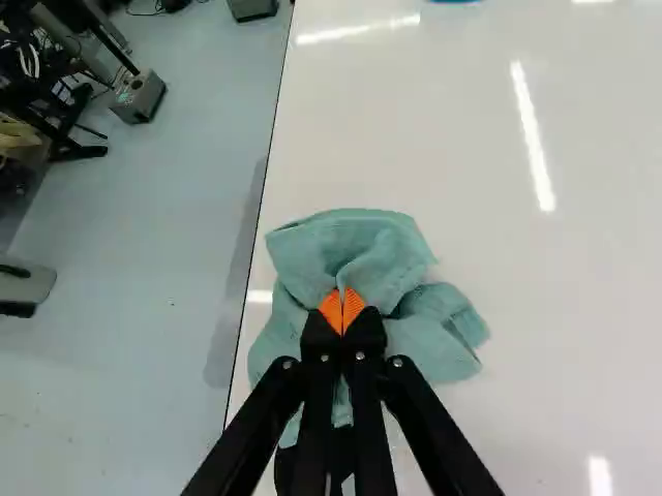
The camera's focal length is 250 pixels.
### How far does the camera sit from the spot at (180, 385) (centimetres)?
102.7

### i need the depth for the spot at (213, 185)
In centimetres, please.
136.9

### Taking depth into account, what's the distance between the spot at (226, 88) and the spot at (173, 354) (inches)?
66.0

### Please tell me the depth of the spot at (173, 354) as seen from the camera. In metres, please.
1.082

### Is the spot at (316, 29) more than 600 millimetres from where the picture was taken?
no

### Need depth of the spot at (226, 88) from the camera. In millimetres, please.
1652

